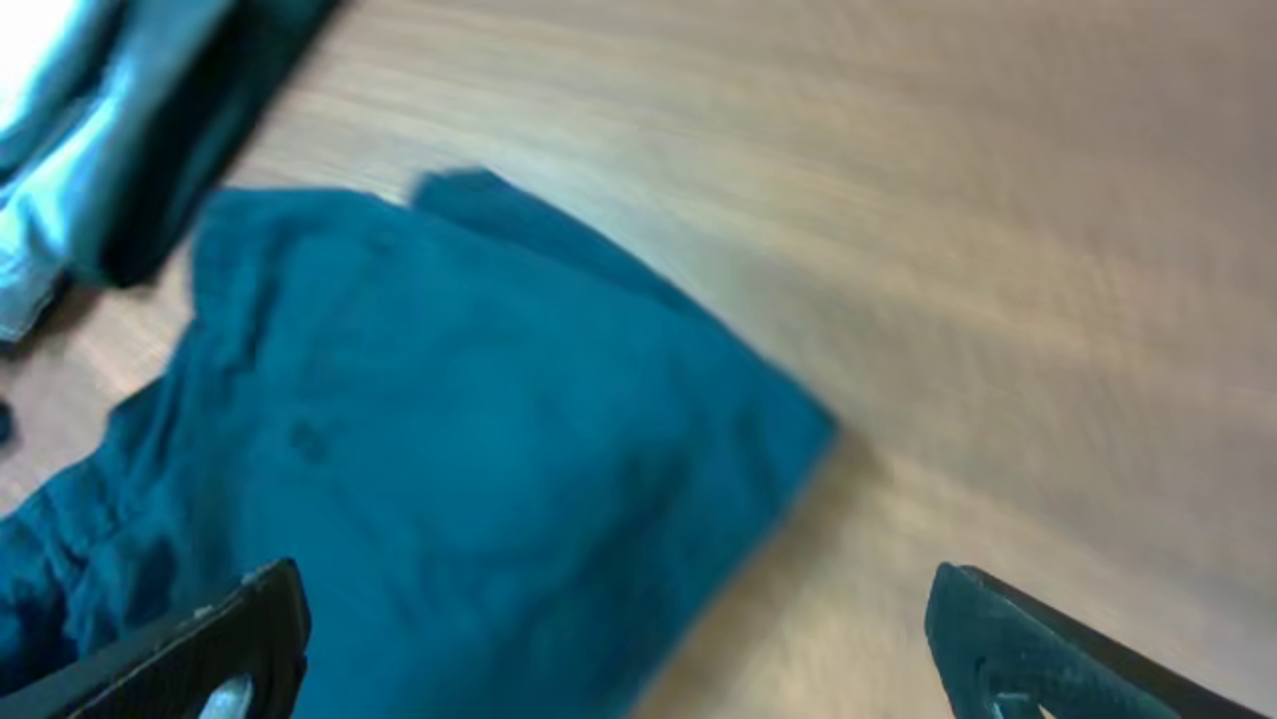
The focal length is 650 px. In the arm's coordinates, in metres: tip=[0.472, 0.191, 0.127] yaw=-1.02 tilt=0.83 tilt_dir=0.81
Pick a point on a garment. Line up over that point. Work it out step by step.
Garment: at (140, 78)
Spot straight below the gripper: (743, 602)
Error right in the picture ≈ -0.313 m
Error up in the picture ≈ 0.271 m
Picture right, in the arm's axes = (cos(yaw), sin(yaw)) = (cos(-1.02), sin(-1.02)) = (0.523, -0.852)
Picture up, in the arm's axes = (-sin(yaw), cos(yaw)) = (0.852, 0.523)
Move = error right × picture right + error up × picture up = -0.313 × (0.523, -0.852) + 0.271 × (0.852, 0.523) = (0.067, 0.408) m
Goal = tip + move = (0.472, 0.191) + (0.067, 0.408) = (0.539, 0.599) m
Length of the move = √(0.067² + 0.408²) = 0.413 m
Lined up before the move (within 0.02 m)? 0.413 ≥ 0.02, so no
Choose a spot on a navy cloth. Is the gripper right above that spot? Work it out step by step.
Navy cloth: at (453, 416)
Spot straight below the gripper: (743, 602)
Error right in the picture ≈ -0.081 m
Error up in the picture ≈ 0.055 m
Picture right, in the arm's axes = (cos(yaw), sin(yaw)) = (cos(-1.02), sin(-1.02)) = (0.523, -0.852)
Picture up, in the arm's axes = (-sin(yaw), cos(yaw)) = (0.852, 0.523)
Move = error right × picture right + error up × picture up = -0.081 × (0.523, -0.852) + 0.055 × (0.852, 0.523) = (0.004, 0.098) m
Goal = tip + move = (0.472, 0.191) + (0.004, 0.098) = (0.476, 0.289) m
Length of the move = √(0.004² + 0.098²) = 0.098 m
Lined up (within 0.02 m)? 0.098 ≥ 0.02, so no
